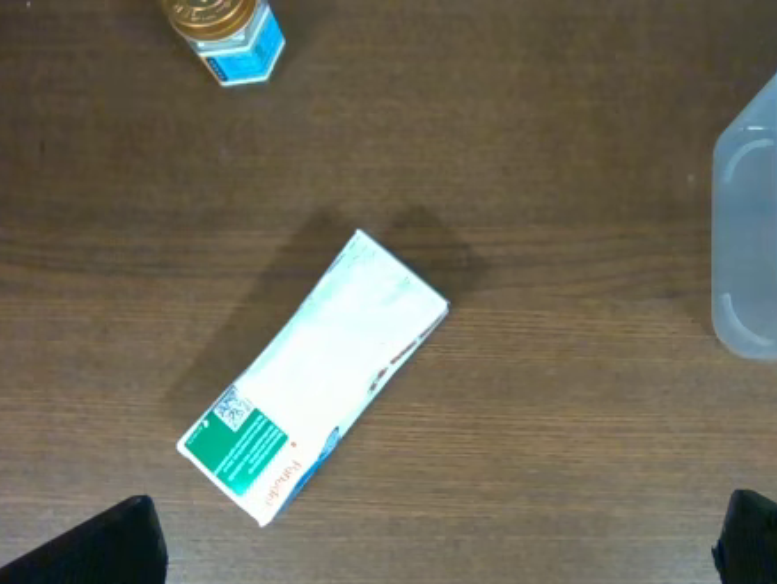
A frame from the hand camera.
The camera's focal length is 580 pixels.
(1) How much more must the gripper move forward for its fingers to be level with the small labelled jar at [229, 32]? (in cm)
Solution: 21.0
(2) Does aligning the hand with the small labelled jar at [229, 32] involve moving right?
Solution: No.
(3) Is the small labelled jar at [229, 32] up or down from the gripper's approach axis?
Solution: up
